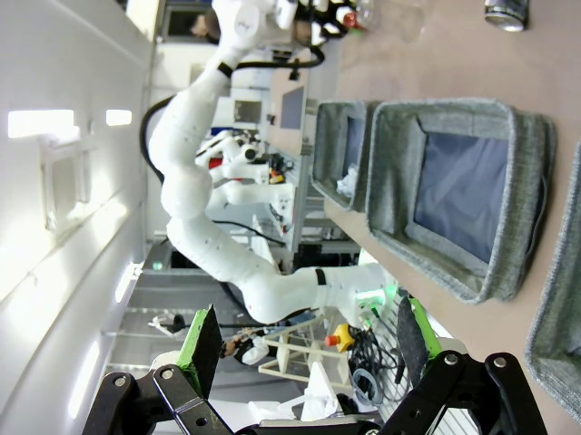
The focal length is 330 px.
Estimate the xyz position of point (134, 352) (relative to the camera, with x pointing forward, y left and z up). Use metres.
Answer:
(3.418, 1.811, -1.486)

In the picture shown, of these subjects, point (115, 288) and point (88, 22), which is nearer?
point (88, 22)

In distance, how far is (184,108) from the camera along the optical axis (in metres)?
0.591

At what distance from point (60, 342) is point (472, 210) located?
10.634ft

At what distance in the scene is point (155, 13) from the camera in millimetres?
4443

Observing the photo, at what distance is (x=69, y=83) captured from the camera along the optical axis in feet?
8.052

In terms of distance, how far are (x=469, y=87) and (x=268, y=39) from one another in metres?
0.459

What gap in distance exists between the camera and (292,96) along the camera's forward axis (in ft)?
6.333

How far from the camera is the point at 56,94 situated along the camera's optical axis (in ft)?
7.417

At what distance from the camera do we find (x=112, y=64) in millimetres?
3443

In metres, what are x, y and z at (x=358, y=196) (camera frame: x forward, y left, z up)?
(0.622, -0.129, 0.057)

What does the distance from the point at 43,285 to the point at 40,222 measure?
512mm

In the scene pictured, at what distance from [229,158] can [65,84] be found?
1.968m

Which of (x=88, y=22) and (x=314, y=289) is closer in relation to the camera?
(x=314, y=289)

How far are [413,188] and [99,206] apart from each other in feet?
12.747

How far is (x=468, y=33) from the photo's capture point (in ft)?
1.252

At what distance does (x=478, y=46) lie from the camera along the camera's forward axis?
0.367m

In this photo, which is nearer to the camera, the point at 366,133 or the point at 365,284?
the point at 366,133

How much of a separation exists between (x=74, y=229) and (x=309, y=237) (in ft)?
7.794

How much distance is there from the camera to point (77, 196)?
290.1cm

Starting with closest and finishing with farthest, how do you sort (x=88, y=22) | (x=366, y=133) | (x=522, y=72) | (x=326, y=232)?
(x=522, y=72)
(x=366, y=133)
(x=326, y=232)
(x=88, y=22)

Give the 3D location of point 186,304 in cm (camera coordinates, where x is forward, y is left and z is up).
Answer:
(472.0, 153.6, -116.3)

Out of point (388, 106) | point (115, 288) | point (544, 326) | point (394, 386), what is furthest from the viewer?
point (115, 288)
